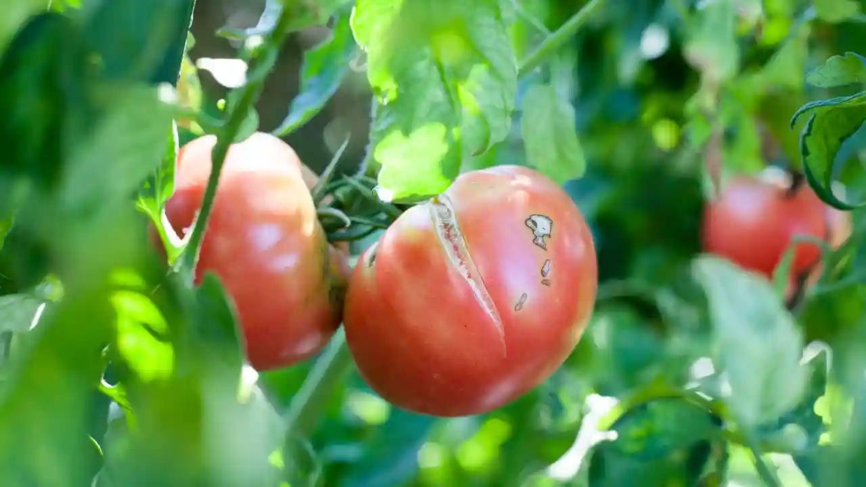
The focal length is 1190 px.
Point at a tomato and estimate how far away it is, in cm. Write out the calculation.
Position in the image: (473, 295)
Endpoints: (371, 387), (574, 203)
Size in the image = √((574 - 371)² + (387 - 203)²) = 274 px
Physical size ≈ 8.7 cm
Distance from the camera = focal length × physical size / size in the image = 1190 × 8.7 / 274 = 37.8 cm
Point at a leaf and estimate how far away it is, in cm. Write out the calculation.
Position in the image: (751, 341)
Endpoints: (720, 258), (778, 416)
Size in the image = √((778 - 720)² + (416 - 258)²) = 168 px
Physical size ≈ 6.4 cm
Distance from the camera = focal length × physical size / size in the image = 1190 × 6.4 / 168 = 45.3 cm
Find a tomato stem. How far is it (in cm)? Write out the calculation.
Position in the image: (231, 131)
Endpoints: (179, 271), (283, 9)
Size in the image = √((283 - 179)² + (271 - 9)²) = 282 px
Physical size ≈ 7.9 cm
Distance from the camera = focal length × physical size / size in the image = 1190 × 7.9 / 282 = 33.3 cm
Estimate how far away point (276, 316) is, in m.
0.38
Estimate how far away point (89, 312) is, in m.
0.23
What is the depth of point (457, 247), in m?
0.38
